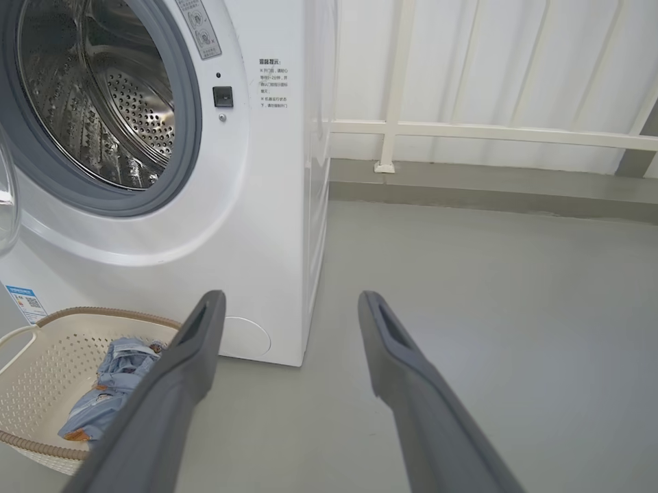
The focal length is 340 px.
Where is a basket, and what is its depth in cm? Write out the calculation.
Position in the image: (17, 402)
Endpoints: (7, 444), (106, 308)
Apparent size = √((106 − 7)² + (444 − 308)²) = 168 px
True size ≈ 22.1 cm
Depth = focal length × true size / apparent size = 340 × 22.1 / 168 = 44.7 cm
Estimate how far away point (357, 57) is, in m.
0.991
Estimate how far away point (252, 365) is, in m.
0.586
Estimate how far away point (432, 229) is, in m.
0.942
